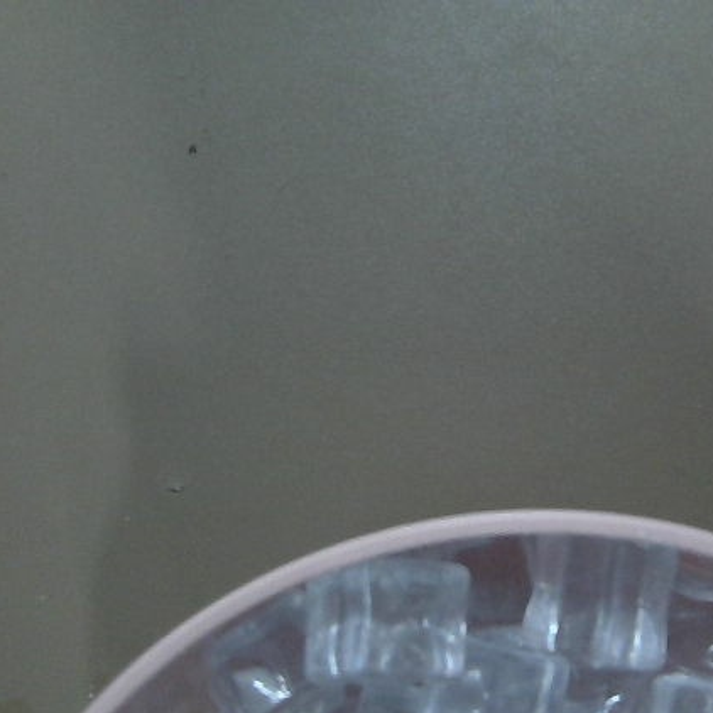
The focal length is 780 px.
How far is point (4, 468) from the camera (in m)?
0.23
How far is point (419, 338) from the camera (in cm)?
22.1
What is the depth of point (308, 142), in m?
0.22
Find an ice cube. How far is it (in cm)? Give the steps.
Pixel: (598, 600)
Opposite edges: (530, 597), (666, 608)
Apparent size = sqrt((666 - 530)^2 + (608 - 597)^2) = 136 px
Physical size: about 2.7 cm
Depth = focal length * physical size / apparent size = 780 * 2.7 / 136 = 15.5 cm
